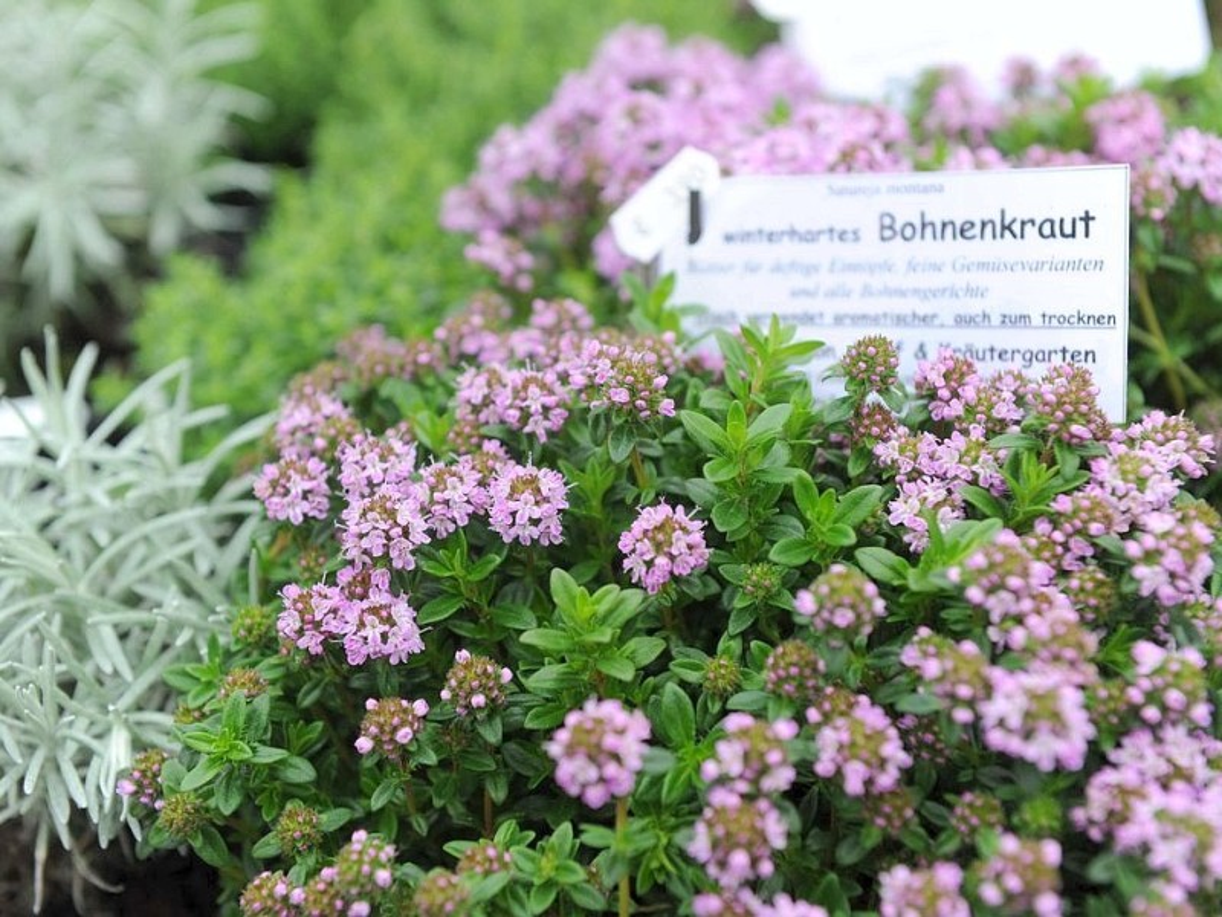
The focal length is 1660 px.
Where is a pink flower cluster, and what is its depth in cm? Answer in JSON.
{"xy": [352, 618], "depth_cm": 29.8}
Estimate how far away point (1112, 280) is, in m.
0.34
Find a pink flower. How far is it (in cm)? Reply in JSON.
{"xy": [599, 751], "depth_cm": 26.6}
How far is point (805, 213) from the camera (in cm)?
37.8
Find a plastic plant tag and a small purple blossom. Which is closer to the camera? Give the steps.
Plastic plant tag: pixel (926, 266), depth ≈ 36.2 cm
Small purple blossom: pixel (1037, 717), depth ≈ 25.8 cm
Depths: 25.8 < 36.2
Answer: small purple blossom
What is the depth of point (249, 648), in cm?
33.1
